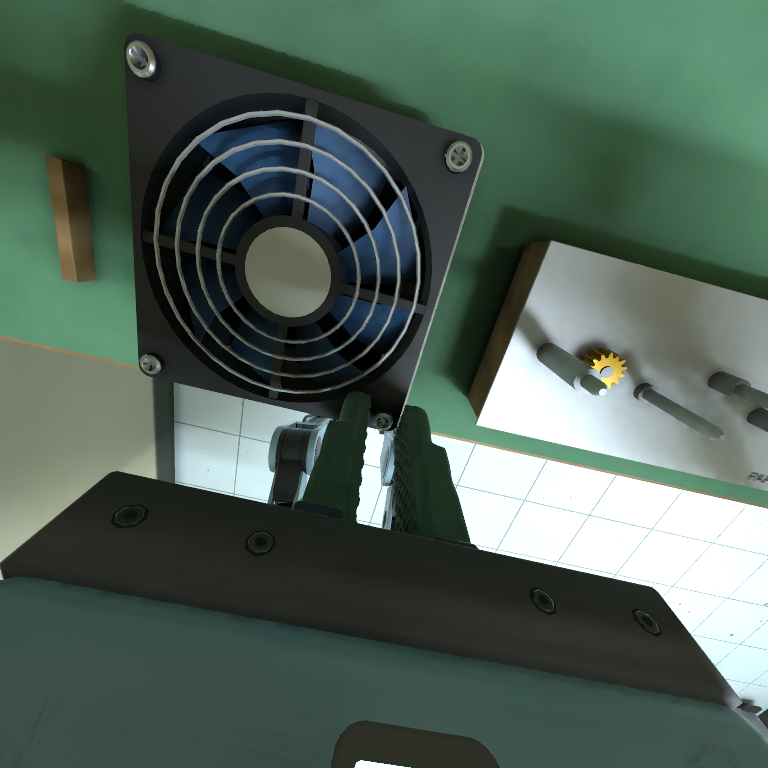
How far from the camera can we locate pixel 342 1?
0.479ft

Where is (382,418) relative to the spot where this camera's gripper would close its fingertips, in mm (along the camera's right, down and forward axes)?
(0, 0, -1)

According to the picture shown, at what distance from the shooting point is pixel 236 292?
14.0cm

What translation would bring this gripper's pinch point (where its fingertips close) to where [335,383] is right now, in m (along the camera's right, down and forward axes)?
(-0.025, -0.016, 0.018)

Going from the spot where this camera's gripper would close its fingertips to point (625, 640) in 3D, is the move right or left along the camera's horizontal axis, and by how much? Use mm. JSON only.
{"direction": "right", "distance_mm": 42}

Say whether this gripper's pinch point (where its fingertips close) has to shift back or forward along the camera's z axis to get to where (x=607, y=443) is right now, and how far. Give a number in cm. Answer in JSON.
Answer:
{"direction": "forward", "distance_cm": 3.9}

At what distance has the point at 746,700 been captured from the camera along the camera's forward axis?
5.885ft

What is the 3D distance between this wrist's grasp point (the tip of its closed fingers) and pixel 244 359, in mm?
67

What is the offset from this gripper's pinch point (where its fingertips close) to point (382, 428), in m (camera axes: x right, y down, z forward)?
(0.000, 0.005, -0.002)

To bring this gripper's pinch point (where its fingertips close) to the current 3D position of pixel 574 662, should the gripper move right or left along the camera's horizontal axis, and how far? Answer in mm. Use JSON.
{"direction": "right", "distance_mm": 30}

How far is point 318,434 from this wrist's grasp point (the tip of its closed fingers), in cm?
53.6

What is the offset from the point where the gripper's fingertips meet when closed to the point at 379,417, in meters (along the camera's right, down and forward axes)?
(-0.001, -0.001, -0.004)

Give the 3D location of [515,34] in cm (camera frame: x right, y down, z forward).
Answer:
(6.0, -15.9, 14.9)

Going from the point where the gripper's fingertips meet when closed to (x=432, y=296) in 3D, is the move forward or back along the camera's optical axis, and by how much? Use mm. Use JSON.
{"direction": "back", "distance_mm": 19}

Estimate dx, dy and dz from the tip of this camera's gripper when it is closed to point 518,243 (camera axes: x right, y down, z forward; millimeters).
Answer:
(76, -94, 32)

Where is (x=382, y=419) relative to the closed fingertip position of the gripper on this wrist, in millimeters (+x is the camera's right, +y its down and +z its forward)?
(0, 1, -1)

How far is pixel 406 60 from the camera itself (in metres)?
0.15
